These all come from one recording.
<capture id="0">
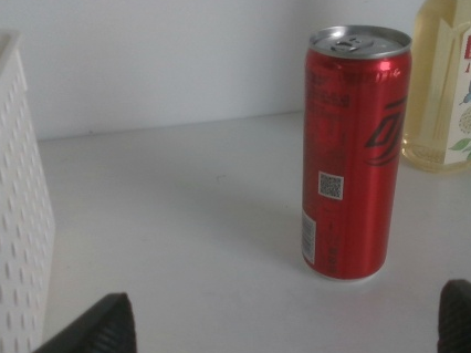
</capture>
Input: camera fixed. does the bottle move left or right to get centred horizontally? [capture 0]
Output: Left.
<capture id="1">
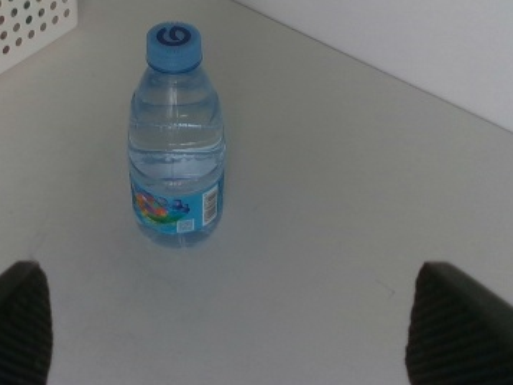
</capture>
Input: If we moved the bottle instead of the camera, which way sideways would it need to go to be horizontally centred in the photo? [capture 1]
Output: Right.
